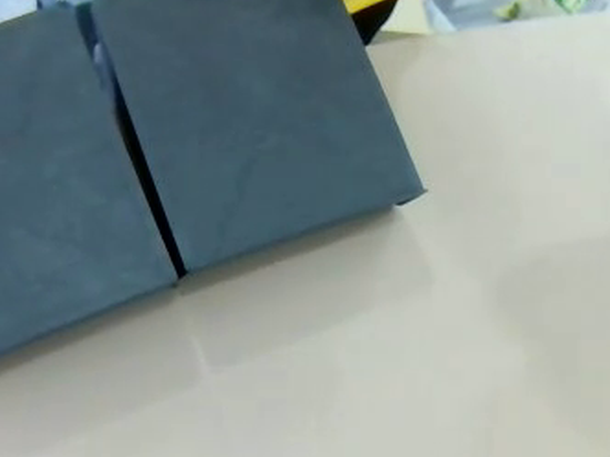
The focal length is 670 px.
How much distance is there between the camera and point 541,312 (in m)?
0.598

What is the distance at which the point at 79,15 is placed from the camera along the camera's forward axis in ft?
1.775

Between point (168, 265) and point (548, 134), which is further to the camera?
point (548, 134)

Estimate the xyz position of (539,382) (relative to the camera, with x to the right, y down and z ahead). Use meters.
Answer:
(0.212, 0.133, 0.565)

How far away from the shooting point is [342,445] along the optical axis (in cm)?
50.8

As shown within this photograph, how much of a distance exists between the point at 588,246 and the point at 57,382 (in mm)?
519

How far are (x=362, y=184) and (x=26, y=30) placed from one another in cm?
30.0

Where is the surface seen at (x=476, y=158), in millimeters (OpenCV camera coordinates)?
(174, -73, 663)

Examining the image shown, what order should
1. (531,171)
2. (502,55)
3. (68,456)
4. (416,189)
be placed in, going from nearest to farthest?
(68,456) < (416,189) < (531,171) < (502,55)

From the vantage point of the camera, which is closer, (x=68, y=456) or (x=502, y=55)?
(x=68, y=456)

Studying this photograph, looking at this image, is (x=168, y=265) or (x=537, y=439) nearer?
(x=168, y=265)

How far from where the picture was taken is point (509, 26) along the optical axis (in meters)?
0.769

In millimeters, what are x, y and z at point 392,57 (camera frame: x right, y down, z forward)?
(94, -185, 702)

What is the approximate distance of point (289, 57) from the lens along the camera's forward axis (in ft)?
1.810

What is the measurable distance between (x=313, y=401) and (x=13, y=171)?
0.293 metres

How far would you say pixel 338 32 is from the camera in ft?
1.875

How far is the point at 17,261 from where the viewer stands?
17.77 inches

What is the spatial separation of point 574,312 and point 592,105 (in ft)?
0.904

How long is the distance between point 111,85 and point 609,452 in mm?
539

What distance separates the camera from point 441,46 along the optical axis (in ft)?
2.379

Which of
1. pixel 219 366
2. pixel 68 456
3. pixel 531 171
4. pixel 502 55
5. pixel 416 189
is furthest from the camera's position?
pixel 502 55

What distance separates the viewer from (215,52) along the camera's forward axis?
53.5cm

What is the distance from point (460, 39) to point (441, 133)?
14.5cm
